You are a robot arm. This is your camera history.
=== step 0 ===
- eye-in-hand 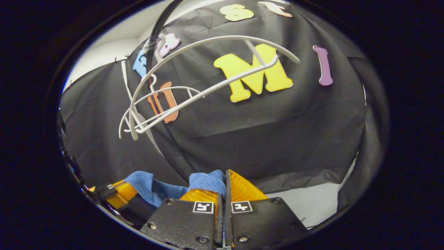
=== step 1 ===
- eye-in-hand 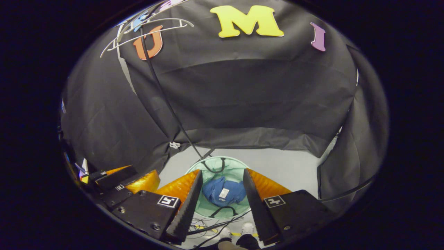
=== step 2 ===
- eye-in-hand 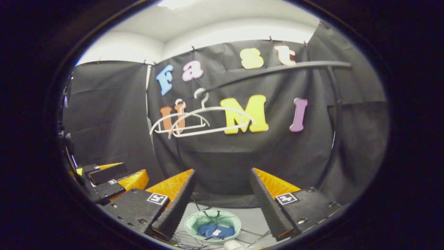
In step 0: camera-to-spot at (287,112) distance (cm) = 53.4
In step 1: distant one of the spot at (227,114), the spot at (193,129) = spot at (193,129)
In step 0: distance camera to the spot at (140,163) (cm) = 70.9
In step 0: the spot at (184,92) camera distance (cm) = 64.8
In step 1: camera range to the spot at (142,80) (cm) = 62.9
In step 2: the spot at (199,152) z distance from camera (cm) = 94.5
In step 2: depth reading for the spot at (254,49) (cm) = 75.0
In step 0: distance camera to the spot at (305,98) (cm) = 46.9
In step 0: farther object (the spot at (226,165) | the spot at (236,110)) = spot at (226,165)
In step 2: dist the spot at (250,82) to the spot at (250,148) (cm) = 61.3
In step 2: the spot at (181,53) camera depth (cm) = 89.1
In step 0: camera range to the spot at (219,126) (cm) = 67.7
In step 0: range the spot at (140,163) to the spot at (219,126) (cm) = 77.0
